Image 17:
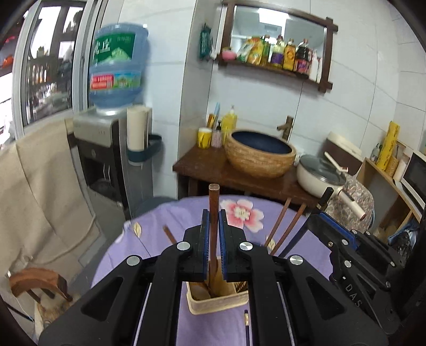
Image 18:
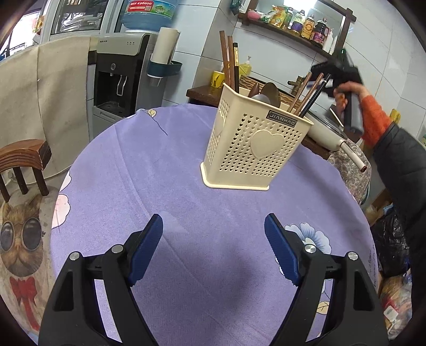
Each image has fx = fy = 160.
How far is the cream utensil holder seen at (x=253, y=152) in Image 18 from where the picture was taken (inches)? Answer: 9.1 in.
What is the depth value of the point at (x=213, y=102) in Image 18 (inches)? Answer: 28.9 in.
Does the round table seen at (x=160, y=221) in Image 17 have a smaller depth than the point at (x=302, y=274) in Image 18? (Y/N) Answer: N.
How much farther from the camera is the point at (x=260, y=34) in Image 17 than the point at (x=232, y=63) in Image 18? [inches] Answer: 21.1 in.
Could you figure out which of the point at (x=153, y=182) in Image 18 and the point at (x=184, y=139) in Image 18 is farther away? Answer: The point at (x=184, y=139) in Image 18.
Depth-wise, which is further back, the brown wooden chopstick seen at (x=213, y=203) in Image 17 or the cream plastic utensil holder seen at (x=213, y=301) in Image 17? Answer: The cream plastic utensil holder.
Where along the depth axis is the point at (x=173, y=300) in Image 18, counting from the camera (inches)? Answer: 5.0 in.
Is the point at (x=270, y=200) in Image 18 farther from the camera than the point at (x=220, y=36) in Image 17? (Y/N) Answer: N.
